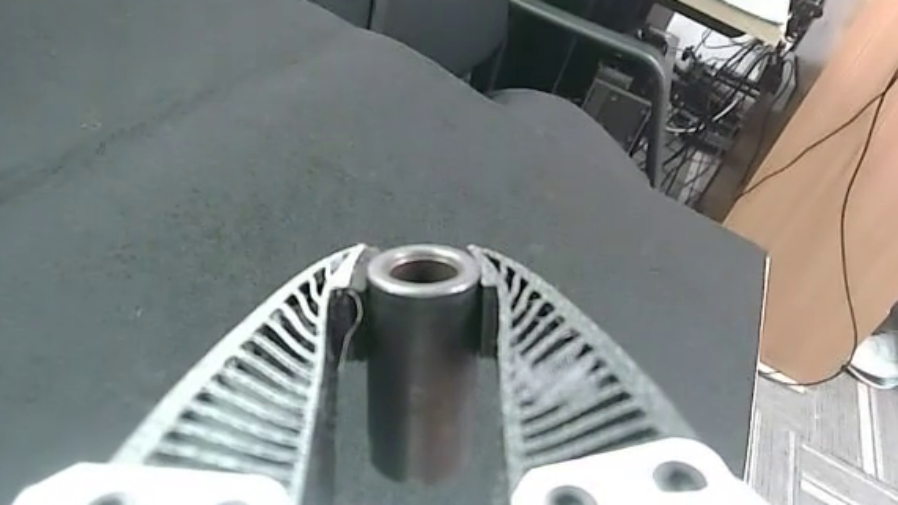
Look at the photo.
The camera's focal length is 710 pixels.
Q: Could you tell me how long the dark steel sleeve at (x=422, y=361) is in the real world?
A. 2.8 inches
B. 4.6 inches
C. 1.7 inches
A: C. 1.7 inches
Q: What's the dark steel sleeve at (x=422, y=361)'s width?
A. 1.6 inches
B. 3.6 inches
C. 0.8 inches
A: C. 0.8 inches
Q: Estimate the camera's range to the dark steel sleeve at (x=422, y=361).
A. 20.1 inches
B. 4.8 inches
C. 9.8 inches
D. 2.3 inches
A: B. 4.8 inches
